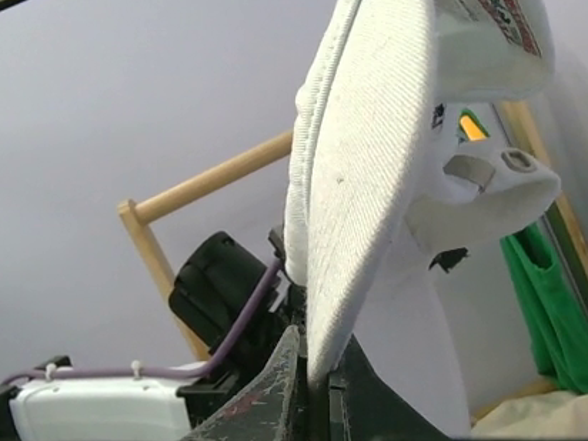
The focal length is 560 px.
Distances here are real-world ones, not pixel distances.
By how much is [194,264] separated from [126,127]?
0.523 m

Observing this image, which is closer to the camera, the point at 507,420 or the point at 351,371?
the point at 351,371

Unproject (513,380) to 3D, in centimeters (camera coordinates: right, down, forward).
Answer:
(36.5, 26.6, 88.8)

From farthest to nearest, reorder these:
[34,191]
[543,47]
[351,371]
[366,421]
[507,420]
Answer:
[34,191] → [507,420] → [543,47] → [351,371] → [366,421]

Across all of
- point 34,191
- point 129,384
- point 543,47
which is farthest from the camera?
point 34,191

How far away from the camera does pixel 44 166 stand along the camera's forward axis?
85.9 cm

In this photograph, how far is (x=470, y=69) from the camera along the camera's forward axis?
0.630ft

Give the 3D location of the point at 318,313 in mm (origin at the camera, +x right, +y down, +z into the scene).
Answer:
(5, 19, 114)

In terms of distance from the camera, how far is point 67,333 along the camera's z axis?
858 mm

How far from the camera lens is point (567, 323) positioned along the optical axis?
0.606 metres

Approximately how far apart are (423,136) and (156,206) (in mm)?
657

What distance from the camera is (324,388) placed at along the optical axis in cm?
10.2

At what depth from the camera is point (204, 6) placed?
0.864 meters

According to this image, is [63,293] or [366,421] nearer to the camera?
[366,421]

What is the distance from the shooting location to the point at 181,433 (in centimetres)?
42.7

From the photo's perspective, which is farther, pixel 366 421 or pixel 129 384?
pixel 129 384

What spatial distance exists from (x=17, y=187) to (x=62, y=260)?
0.123 metres

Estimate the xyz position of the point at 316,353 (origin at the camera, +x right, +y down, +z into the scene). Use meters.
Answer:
(0.005, 0.027, 0.111)

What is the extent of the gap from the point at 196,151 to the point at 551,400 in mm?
641

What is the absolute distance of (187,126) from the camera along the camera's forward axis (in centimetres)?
86.2

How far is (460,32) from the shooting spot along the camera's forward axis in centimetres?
18.5

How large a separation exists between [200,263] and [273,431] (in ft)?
1.061

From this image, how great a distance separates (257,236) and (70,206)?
10.98 inches
